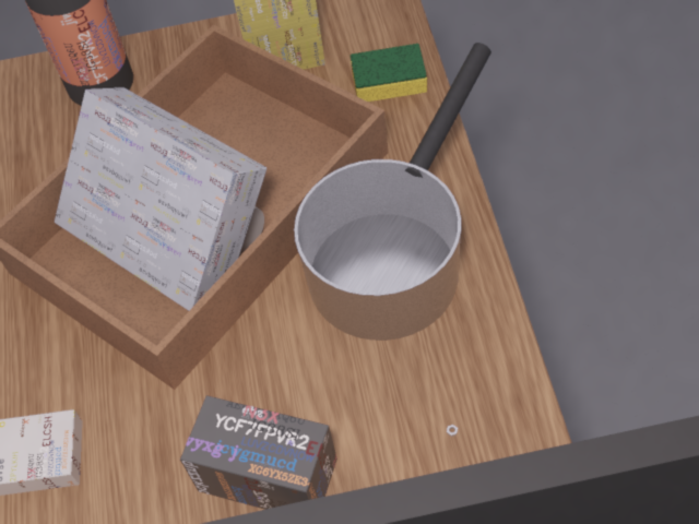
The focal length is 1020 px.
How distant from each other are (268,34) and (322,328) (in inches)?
15.17

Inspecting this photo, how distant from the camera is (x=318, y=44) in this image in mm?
1275

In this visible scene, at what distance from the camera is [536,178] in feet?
6.89

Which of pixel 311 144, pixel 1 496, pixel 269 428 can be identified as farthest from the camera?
pixel 311 144

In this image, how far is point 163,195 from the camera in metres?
1.06

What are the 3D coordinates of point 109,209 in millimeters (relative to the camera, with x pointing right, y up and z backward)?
(-258, 57, -1102)

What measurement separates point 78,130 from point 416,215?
382mm

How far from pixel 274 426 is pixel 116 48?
22.17 inches

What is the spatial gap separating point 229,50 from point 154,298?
1.103 ft

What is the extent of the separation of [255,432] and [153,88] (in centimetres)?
47.2

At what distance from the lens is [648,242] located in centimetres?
199.0

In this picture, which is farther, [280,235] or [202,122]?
[202,122]

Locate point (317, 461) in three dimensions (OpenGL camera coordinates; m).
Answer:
(-0.029, -0.180, -0.924)

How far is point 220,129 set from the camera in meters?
1.26

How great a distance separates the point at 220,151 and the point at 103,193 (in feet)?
0.48

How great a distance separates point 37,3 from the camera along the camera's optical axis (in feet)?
3.81

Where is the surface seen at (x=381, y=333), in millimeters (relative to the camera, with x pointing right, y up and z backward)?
(33, -74, -1064)

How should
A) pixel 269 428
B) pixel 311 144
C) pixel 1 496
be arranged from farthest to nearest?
pixel 311 144, pixel 1 496, pixel 269 428

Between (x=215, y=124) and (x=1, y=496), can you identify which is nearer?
(x=1, y=496)

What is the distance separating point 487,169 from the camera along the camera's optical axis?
2124mm

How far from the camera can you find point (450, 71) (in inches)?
90.04

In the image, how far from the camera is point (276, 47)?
4.147 feet
